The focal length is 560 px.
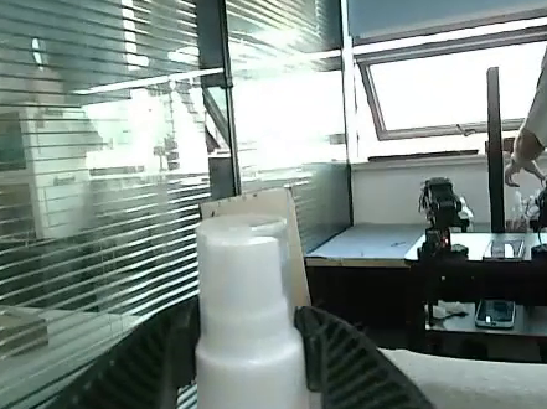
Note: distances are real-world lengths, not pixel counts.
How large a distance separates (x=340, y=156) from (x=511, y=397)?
5.279ft

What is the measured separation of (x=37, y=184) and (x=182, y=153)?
37.5cm

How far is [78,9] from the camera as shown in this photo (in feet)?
3.262

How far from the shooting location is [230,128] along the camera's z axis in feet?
4.559

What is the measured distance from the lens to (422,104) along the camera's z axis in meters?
2.152

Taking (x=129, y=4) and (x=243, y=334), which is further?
(x=129, y=4)

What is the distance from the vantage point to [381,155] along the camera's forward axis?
2.171 metres

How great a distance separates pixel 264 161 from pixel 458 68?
971 millimetres

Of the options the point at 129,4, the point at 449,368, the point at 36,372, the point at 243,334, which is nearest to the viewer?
the point at 243,334

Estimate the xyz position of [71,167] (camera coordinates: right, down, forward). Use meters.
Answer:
(-0.342, -0.062, 0.953)

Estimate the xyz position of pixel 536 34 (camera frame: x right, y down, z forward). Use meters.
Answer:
(0.910, -0.589, 1.963)

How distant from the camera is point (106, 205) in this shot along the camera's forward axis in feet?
3.327

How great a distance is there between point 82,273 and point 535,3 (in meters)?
1.787

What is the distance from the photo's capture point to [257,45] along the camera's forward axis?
1.547 meters

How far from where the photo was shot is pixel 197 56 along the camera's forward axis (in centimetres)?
129.4

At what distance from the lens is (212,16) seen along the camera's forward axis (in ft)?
4.465

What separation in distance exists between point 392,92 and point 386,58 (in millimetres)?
130

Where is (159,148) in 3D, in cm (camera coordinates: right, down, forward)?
(-23.3, -11.5, 114.9)

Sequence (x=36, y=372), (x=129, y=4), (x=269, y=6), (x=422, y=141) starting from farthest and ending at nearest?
(x=422, y=141) → (x=269, y=6) → (x=129, y=4) → (x=36, y=372)

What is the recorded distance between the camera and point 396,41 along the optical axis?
84.71 inches

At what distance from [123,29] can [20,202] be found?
1.355 ft

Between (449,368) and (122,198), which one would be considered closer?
(449,368)

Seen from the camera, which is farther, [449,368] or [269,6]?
[269,6]
